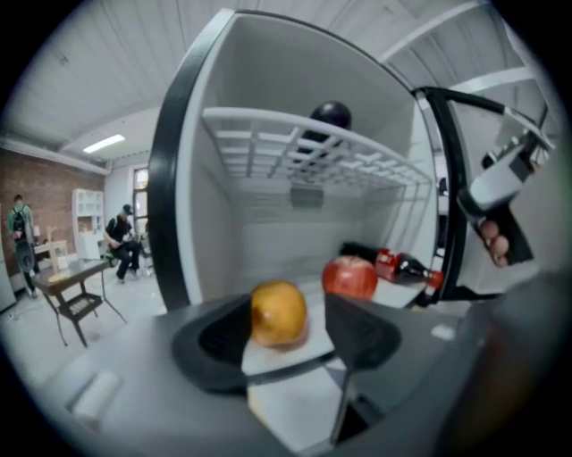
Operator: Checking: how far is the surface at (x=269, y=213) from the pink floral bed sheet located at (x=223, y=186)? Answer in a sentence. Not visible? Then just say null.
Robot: null
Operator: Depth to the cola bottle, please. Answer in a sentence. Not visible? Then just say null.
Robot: The depth of the cola bottle is 7.5 in.
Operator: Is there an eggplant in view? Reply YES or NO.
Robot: YES
